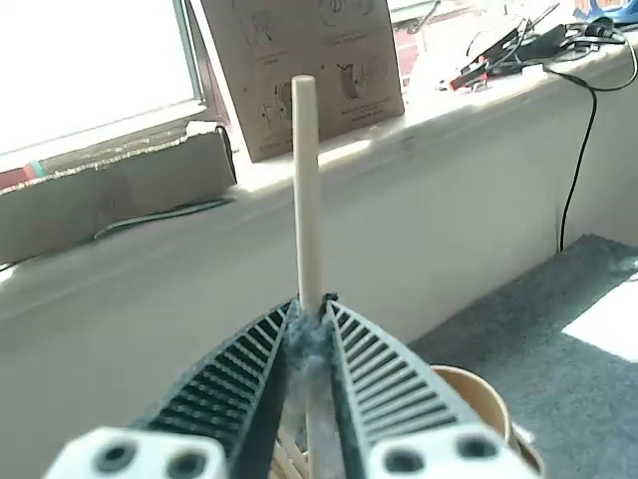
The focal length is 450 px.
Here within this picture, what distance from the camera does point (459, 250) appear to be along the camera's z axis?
0.565 metres

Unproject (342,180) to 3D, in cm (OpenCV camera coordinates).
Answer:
(2.3, -5.5, 42.5)

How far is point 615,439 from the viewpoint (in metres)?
0.374

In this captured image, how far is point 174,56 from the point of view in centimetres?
67.1

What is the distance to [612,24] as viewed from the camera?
0.580 m

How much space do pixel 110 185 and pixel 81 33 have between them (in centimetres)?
40.7

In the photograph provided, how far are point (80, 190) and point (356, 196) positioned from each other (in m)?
0.257

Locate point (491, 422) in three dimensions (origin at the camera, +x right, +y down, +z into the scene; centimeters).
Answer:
(8.2, 8.7, 21.4)

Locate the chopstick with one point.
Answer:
[306,191]

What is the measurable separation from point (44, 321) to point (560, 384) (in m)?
0.468

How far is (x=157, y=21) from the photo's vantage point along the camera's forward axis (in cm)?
64.5

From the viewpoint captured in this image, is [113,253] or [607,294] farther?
[607,294]

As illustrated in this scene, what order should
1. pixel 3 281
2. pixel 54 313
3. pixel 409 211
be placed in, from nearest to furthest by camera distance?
1. pixel 3 281
2. pixel 54 313
3. pixel 409 211

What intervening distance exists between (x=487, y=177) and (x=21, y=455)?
553mm

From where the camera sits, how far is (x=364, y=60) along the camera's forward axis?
1.519 feet

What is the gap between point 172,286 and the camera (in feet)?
1.296

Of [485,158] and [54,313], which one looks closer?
[54,313]

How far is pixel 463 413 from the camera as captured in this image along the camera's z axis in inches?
3.35
